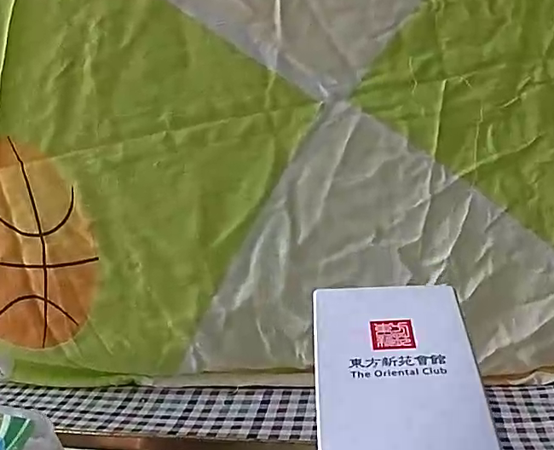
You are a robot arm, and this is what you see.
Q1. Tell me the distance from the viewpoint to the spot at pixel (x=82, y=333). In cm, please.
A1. About 37 cm.

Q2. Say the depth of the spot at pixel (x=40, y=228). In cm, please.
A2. About 36 cm.

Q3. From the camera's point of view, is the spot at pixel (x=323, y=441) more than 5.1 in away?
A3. No.

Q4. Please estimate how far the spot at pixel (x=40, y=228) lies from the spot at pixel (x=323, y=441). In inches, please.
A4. About 12 in.

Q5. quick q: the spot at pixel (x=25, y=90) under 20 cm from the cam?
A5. No.

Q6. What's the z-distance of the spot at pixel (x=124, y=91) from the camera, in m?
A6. About 0.35 m.

